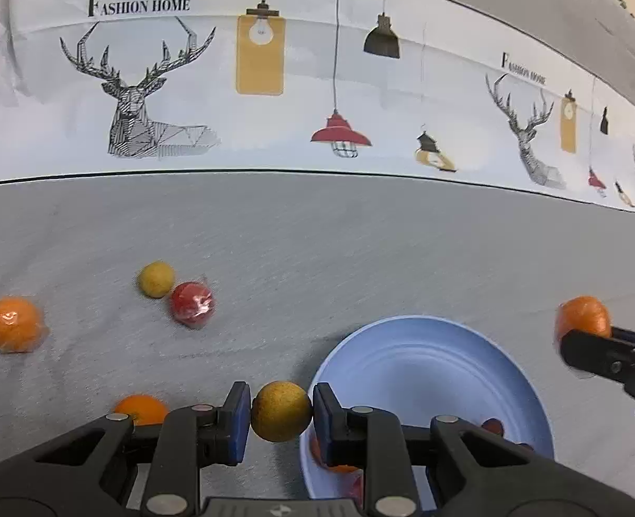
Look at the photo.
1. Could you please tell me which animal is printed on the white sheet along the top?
An antlered deer
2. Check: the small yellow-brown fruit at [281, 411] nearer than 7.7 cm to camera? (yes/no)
No.
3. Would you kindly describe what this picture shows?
A black gripper holds a small yellow-brown ball-shaped fruit beside a blue plate on a grey surface, with other fruit-like items around and a second gripper holding an orange one at the right.
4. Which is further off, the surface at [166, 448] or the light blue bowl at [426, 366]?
The light blue bowl at [426, 366].
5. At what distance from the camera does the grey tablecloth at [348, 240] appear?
About 36.5 cm.
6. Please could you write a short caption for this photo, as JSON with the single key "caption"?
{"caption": "Robot grippers handling small round fruit around a blue plate"}
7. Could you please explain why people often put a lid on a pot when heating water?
A lid keeps heat in, so the water boils sooner.
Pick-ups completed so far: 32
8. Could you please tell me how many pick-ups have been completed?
32 pick-ups
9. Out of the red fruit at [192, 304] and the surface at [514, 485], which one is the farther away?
The red fruit at [192, 304].
